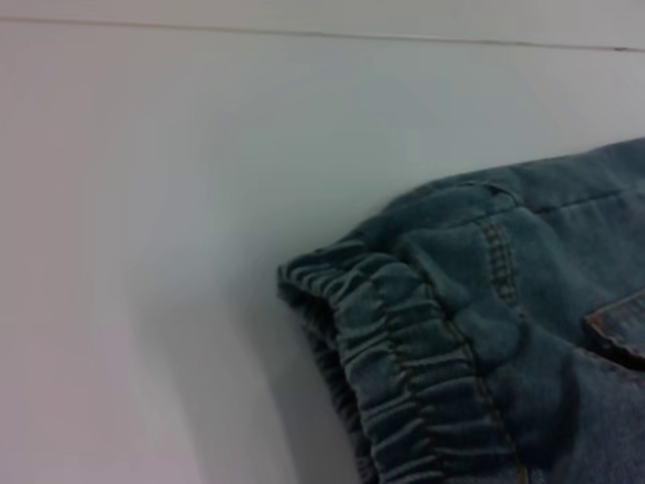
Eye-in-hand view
So is the elastic waistband near 403,374 further from the camera than 30 centimeters, would you say? True or false? False.
In terms of distance from the camera, does point 172,170 exceed point 289,95? True or false? False.
